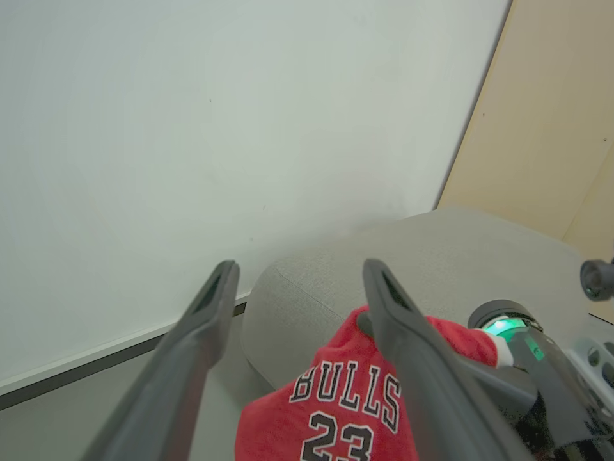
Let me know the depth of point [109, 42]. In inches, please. 18.6 in.
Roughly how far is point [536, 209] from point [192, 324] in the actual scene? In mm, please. Best guess: 1579 mm.
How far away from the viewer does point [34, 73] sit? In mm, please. Looks like 421 mm.
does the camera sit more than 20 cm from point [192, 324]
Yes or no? No
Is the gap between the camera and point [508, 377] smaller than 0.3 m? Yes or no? Yes
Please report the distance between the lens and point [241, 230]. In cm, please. I'd estimate 81.5 cm.
